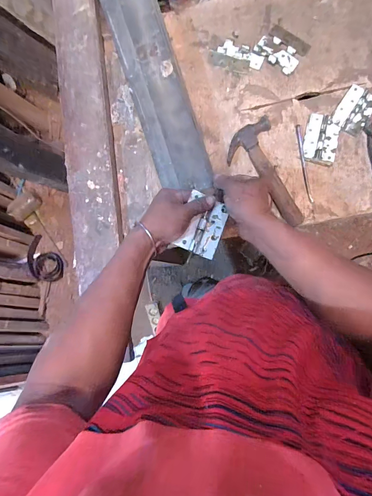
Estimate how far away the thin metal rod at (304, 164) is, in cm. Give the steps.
Opposite edges: (297, 124), (310, 204)
Real size: about 17.4 cm
Size in pixels = sqrt((310 - 297)^2 + (204 - 124)^2) = 81 px
Focal length: about 290 px
Distance from the camera = focal length * real size / size in pixels = 290 * 17.4 / 81 = 62.3 cm
